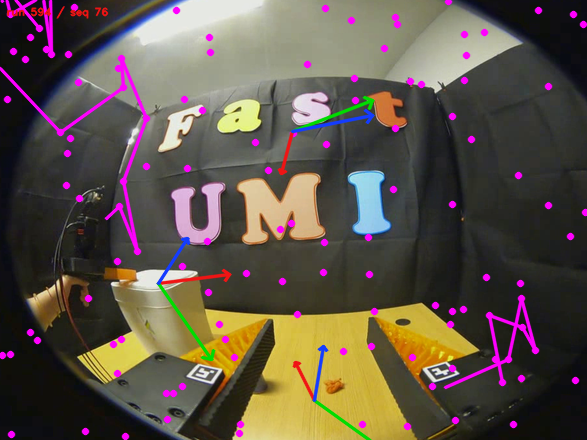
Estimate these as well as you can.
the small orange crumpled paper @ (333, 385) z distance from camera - 0.337 m.
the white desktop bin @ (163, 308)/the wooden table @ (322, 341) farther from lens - The wooden table.
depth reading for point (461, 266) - 0.768 m.
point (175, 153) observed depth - 0.973 m.
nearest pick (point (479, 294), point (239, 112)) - Point (479, 294).
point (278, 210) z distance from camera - 0.892 m.
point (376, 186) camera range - 0.851 m.
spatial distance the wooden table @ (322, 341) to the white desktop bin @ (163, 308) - 0.496 m.
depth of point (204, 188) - 0.945 m.
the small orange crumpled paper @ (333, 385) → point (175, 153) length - 1.283 m.
